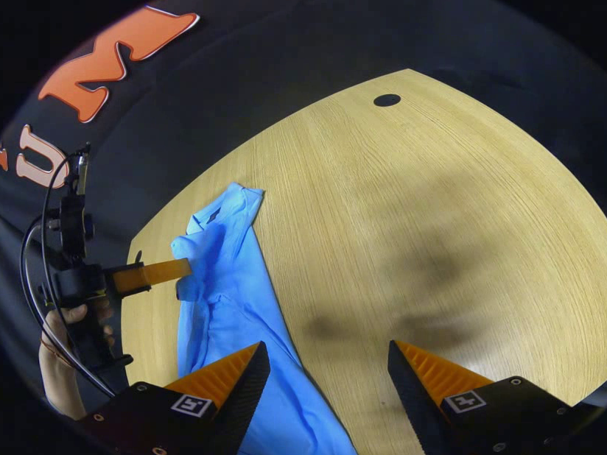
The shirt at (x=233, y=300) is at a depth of 11.9 in.
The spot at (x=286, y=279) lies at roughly 10.8 in from the camera.
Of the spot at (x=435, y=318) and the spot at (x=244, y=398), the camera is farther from the spot at (x=435, y=318).
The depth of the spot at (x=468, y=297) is 6.2 in.
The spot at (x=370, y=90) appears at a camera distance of 16.2 in.
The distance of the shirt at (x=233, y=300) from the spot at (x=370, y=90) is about 20.4 in.
